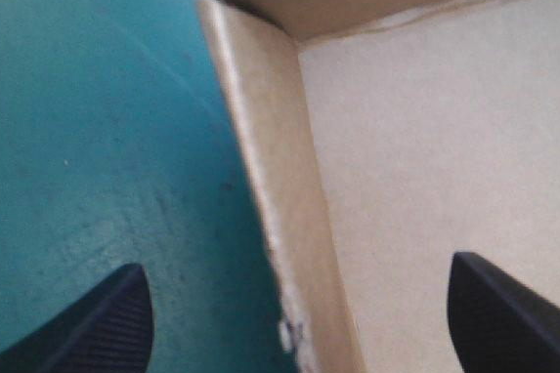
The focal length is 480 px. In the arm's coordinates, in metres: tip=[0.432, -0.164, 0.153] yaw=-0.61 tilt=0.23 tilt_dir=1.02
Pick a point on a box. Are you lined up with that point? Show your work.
Box: pixel (418, 100)
Going straight down, the gripper lands at: (300, 219)
Gap right in the picture ≈ 0.046 m
Gap up in the picture ≈ 0.046 m
Picture right, in the arm's axes = (cos(yaw), sin(yaw)) = (cos(-0.61), sin(-0.61)) = (0.820, -0.573)
Picture up, in the arm's axes = (-sin(yaw), cos(yaw)) = (0.573, 0.820)
Move = gap right × picture right + gap up × picture up = 0.046 × (0.820, -0.573) + 0.046 × (0.573, 0.820) = (0.064, 0.011) m
New position = tip + move = (0.432, -0.164) + (0.064, 0.011) = (0.496, -0.153) m
Distance to move = √(0.064² + 0.011²) = 0.065 m
Lined up (within 0.02 m)? 0.065 ≥ 0.02, so no
